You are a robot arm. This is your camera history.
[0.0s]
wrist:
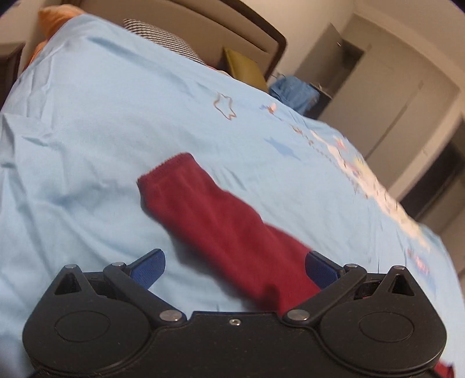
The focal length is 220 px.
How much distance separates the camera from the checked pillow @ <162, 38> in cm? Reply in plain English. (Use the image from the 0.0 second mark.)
In camera coordinates, the checked pillow @ <162, 38> has a depth of 81.6 cm.
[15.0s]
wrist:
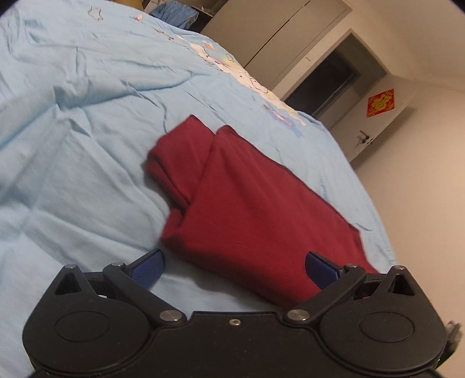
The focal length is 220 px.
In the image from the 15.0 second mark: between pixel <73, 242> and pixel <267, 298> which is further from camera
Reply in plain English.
Seen from the camera, of pixel <73, 242> and pixel <267, 298> the further one is pixel <267, 298>.
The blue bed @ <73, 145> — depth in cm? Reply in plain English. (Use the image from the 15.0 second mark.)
The blue bed @ <73, 145> sits 13.3 cm from the camera.
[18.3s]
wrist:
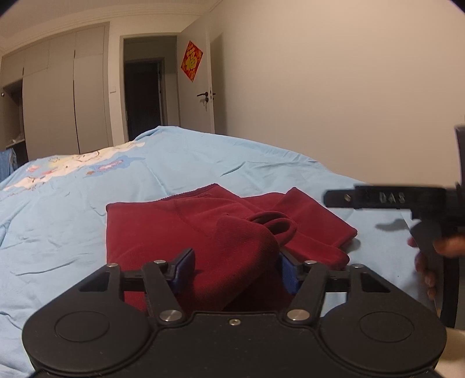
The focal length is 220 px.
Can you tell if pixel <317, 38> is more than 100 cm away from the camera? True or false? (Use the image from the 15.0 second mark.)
true
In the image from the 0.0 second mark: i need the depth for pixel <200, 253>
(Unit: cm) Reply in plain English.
Relative to the camera, pixel <200, 253> sits at a depth of 15.2 cm.
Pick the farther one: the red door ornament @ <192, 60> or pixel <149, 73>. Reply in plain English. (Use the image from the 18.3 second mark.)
Between the red door ornament @ <192, 60> and pixel <149, 73>, the more distant from the lens is pixel <149, 73>.
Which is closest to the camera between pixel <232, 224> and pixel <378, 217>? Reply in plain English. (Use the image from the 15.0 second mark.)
Of pixel <232, 224> and pixel <378, 217>, nearest the camera position is pixel <232, 224>.
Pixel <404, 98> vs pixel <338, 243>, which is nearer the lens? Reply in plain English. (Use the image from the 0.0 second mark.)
Looking at pixel <404, 98> and pixel <338, 243>, what sits nearer the lens is pixel <338, 243>.
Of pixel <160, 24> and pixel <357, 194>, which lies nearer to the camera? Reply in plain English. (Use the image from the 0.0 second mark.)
Comparing how far pixel <160, 24> and pixel <357, 194> are from the camera, the nearer is pixel <357, 194>.
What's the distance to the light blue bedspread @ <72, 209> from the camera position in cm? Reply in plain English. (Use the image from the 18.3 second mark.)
The estimated depth of the light blue bedspread @ <72, 209> from the camera is 41.0 cm.
